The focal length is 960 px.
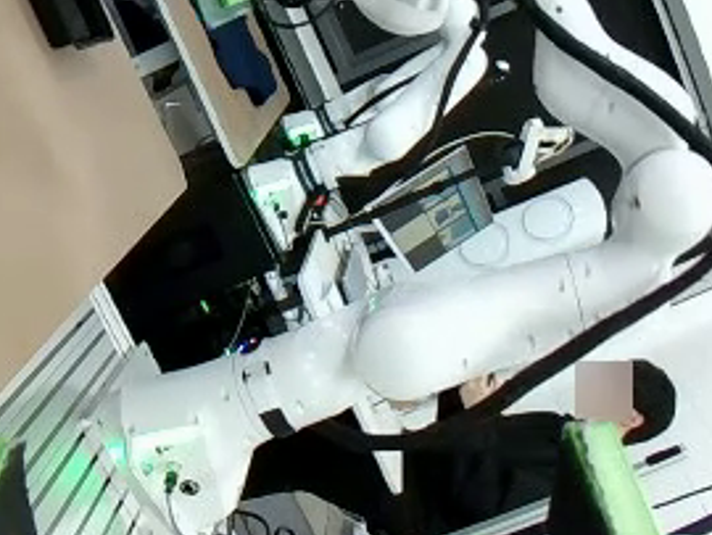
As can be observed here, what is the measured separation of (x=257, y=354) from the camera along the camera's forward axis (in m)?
1.082

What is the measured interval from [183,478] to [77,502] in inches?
6.53

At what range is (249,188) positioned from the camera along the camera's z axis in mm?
2009

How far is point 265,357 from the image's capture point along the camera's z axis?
1075mm

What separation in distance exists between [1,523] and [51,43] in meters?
0.874

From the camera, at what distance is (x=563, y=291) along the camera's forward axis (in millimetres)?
991

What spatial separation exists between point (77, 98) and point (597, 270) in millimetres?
568

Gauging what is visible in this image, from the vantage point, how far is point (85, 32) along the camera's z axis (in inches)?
38.71

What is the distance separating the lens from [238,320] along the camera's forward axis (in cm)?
213.2

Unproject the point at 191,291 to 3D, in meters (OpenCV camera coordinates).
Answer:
(-0.357, 0.054, 2.058)

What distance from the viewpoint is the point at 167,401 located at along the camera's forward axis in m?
1.063

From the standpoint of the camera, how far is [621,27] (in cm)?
485.6

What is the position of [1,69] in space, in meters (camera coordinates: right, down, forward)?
(-0.308, -0.169, 0.778)

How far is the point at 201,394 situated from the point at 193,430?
44 millimetres

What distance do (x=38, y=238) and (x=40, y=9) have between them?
0.296 m

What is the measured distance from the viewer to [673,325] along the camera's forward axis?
5.038 metres

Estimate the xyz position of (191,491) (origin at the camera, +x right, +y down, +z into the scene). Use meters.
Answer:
(-0.187, 0.261, 1.075)

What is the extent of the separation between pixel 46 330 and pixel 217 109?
1393mm
